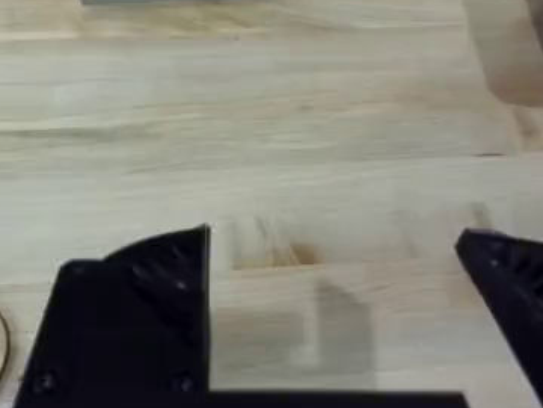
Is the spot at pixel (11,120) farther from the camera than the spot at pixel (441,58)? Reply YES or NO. NO
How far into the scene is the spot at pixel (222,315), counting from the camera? 45.8 centimeters
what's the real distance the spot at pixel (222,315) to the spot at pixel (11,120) 25.6 centimeters
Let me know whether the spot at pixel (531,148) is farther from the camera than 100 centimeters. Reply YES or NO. NO
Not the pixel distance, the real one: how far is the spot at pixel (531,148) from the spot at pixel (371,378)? 26.5 centimeters
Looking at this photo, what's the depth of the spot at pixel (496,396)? 47.6 centimeters
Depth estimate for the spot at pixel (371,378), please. 46.3 centimeters
